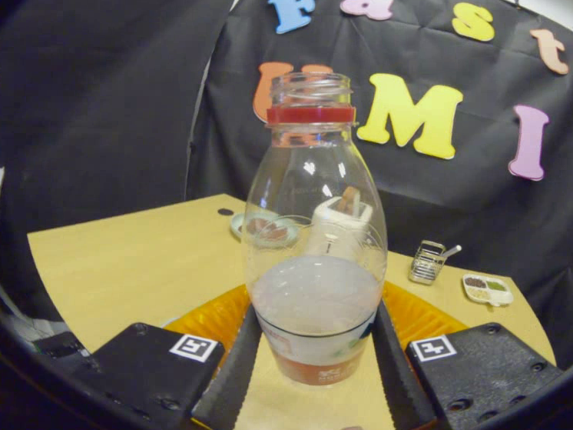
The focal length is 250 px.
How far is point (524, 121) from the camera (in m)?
0.641
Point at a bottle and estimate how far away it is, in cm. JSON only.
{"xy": [313, 231], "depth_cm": 8.7}
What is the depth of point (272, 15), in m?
0.996
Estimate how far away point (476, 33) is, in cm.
69.2
